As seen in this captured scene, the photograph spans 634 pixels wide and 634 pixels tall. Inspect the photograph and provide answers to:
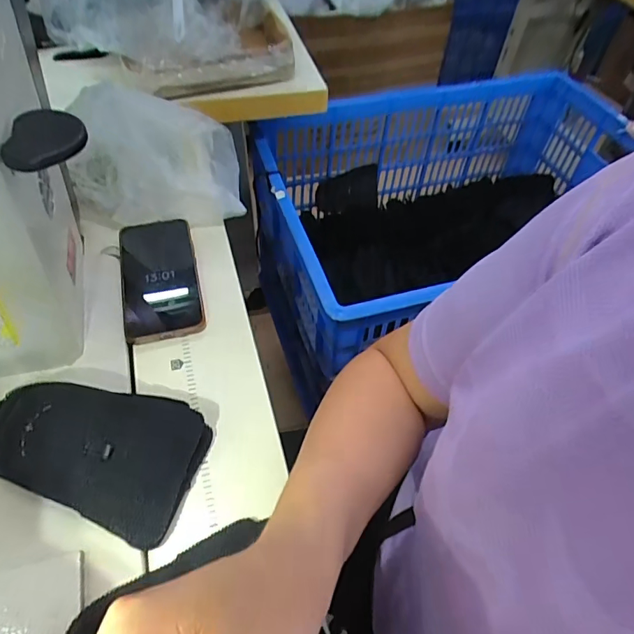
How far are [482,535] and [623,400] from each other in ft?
0.29

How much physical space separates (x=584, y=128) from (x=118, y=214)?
2.860 ft

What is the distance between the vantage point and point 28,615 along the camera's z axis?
29.6cm

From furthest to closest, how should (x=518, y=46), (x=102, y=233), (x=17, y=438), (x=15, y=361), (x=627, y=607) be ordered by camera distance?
1. (x=518, y=46)
2. (x=102, y=233)
3. (x=15, y=361)
4. (x=17, y=438)
5. (x=627, y=607)

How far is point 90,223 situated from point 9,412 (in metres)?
0.25

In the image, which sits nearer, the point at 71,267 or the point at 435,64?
the point at 71,267

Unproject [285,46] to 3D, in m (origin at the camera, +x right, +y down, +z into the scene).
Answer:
(-0.043, -0.367, 0.629)

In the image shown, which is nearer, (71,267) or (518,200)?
(71,267)

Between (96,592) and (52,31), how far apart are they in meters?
0.73

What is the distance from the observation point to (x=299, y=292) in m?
0.74

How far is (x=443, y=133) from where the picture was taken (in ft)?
3.06

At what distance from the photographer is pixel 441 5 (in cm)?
147.8

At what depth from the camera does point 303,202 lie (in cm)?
95.0

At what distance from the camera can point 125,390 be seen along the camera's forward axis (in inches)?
16.13

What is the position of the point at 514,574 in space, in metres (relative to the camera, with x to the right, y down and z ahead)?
(0.088, 0.114, 0.205)

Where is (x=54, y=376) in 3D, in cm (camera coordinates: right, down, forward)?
(-22.8, 5.1, 40.4)

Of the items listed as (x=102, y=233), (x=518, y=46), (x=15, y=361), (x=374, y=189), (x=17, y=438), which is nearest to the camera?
(x=17, y=438)

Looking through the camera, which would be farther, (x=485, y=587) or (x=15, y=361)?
(x=15, y=361)

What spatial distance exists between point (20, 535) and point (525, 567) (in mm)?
326

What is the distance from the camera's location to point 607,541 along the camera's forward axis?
18.6 centimetres

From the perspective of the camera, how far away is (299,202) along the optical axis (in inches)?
37.27

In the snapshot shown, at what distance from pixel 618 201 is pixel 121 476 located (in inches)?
13.89

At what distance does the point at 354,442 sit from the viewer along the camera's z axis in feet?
0.94
